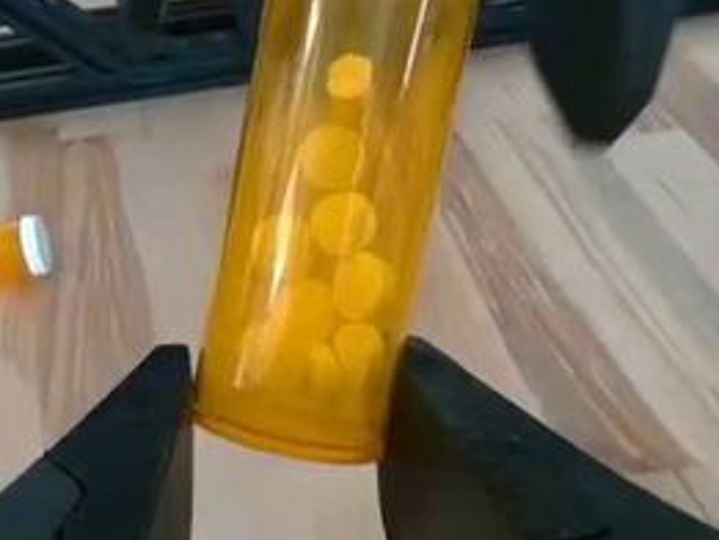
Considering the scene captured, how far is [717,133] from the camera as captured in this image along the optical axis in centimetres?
46.8

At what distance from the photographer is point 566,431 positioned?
331 mm

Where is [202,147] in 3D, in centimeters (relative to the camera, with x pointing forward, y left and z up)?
(46.4, 8.3, 6.5)

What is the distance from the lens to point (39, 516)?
61 millimetres

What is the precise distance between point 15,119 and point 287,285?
0.44m

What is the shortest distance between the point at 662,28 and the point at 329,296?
0.06 m

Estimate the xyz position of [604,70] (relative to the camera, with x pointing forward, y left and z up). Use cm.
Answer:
(12.2, -3.1, 2.6)

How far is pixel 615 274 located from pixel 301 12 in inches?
12.39

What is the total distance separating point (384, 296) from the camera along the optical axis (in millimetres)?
101

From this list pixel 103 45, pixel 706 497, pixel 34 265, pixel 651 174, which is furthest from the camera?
pixel 103 45

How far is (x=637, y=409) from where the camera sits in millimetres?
339

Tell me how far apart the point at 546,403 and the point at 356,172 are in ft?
0.84

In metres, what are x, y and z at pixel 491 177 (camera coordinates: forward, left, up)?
(0.442, -0.060, 0.044)

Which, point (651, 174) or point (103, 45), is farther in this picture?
point (103, 45)

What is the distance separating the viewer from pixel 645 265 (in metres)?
0.40

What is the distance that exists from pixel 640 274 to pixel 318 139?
1.038 feet

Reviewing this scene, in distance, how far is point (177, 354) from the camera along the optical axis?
0.330ft

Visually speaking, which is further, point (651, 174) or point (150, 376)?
point (651, 174)

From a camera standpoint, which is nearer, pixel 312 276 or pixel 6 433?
pixel 312 276

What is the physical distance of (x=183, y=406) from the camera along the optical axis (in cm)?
8.7

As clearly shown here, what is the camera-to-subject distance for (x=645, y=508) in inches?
2.83

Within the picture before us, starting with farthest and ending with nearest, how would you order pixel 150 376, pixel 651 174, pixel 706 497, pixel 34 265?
pixel 651 174 → pixel 34 265 → pixel 706 497 → pixel 150 376

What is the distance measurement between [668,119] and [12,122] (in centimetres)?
34.9
